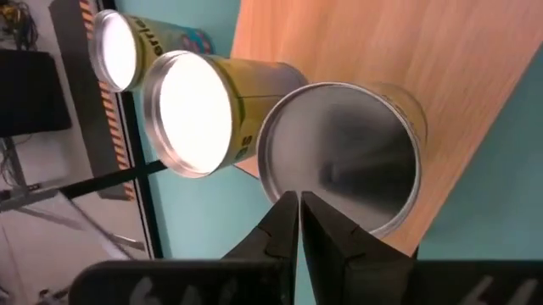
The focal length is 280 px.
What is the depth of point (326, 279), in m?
0.07
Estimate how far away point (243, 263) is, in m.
0.04
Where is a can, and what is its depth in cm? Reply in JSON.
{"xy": [212, 94], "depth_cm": 13.5}
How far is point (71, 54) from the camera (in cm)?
206.6
